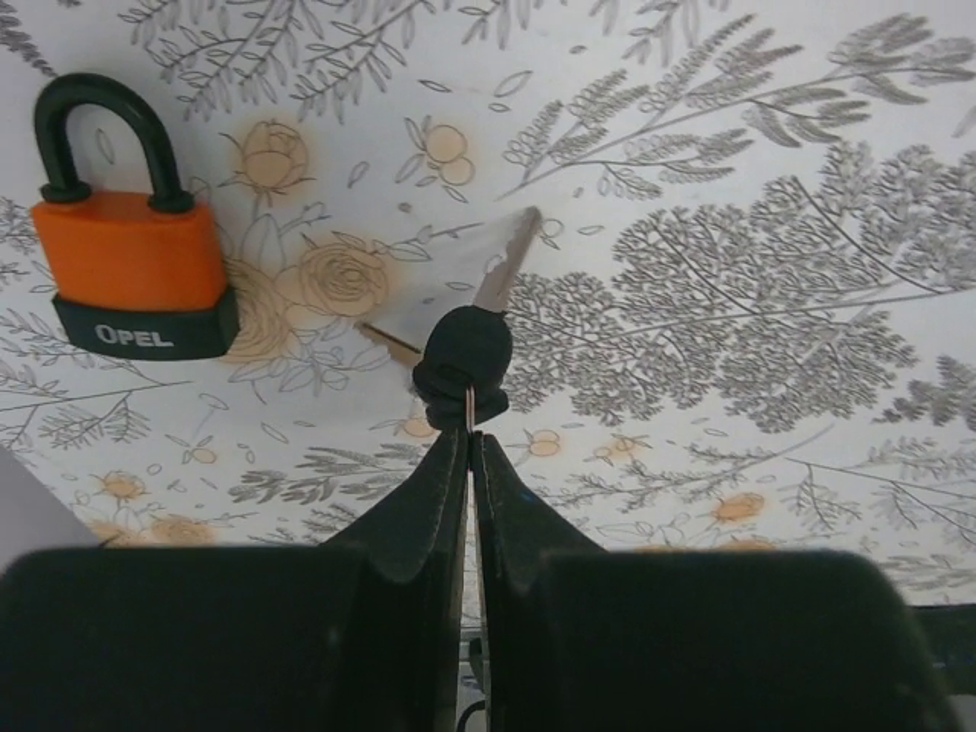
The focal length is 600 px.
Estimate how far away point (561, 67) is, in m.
0.14
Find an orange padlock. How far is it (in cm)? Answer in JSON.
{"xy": [138, 266], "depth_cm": 15.2}
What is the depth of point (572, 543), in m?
0.08
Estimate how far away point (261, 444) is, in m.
0.23
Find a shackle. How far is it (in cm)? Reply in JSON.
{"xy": [72, 90], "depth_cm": 13.5}
